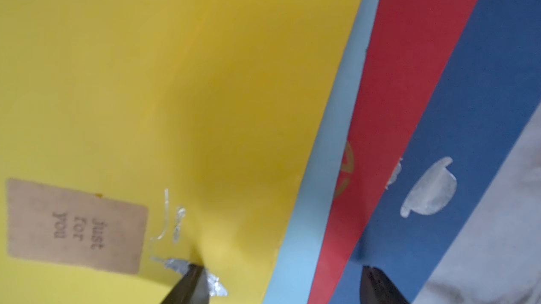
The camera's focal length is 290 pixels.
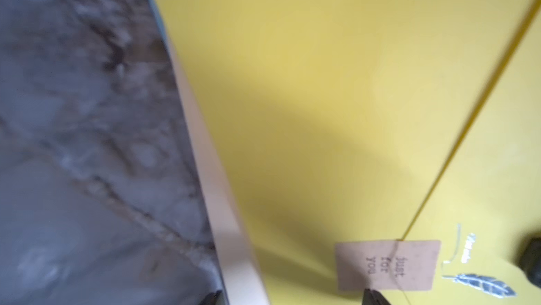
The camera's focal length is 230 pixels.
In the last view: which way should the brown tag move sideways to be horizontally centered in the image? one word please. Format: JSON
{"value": "left"}
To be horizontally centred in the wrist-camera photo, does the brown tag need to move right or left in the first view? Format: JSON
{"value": "right"}
